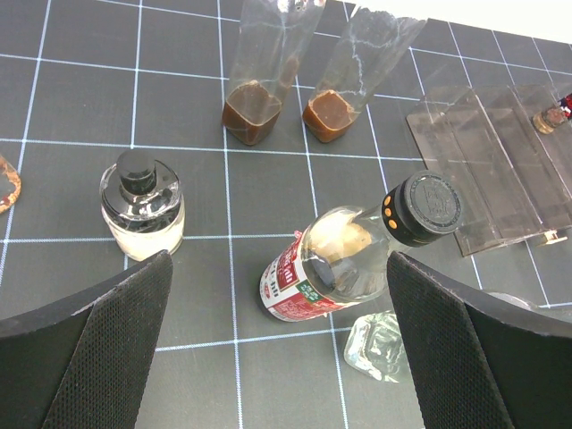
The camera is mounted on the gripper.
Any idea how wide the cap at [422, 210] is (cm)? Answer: 4 cm
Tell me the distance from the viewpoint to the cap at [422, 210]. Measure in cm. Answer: 15 cm
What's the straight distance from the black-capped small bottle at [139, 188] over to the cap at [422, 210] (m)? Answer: 0.18 m
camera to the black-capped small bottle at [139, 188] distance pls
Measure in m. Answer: 0.24 m
